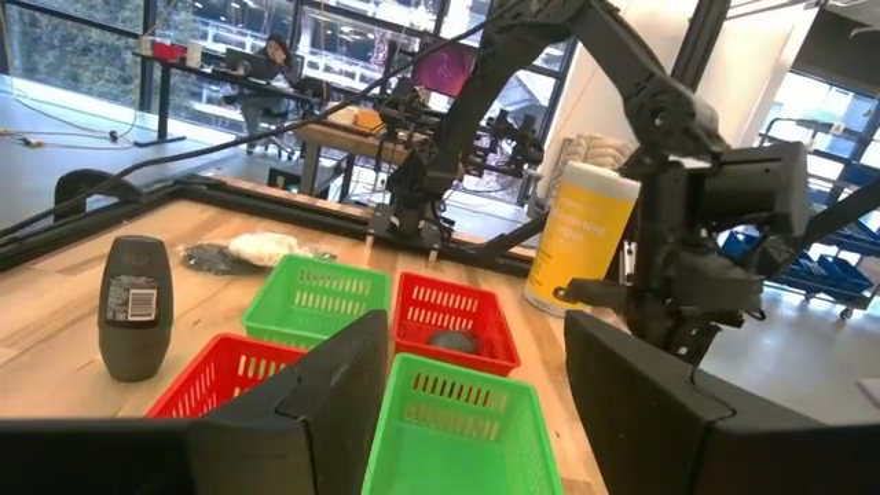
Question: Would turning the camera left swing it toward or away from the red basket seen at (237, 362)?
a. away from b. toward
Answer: b.

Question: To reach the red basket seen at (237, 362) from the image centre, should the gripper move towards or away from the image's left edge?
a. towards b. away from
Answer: a.

